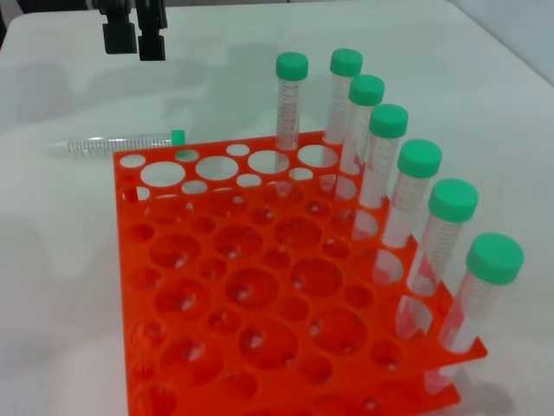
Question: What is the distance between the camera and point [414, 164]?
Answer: Depth: 26.3 centimeters.

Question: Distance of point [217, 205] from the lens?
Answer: It's 34.7 centimeters away.

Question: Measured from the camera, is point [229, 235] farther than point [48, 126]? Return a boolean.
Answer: False

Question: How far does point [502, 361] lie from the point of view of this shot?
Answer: Approximately 32.7 centimeters.

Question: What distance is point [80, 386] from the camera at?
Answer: I'd say 29.9 centimeters.

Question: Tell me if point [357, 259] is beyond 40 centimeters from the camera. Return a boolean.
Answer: False

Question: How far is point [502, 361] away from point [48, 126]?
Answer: Close to 41.5 centimeters.

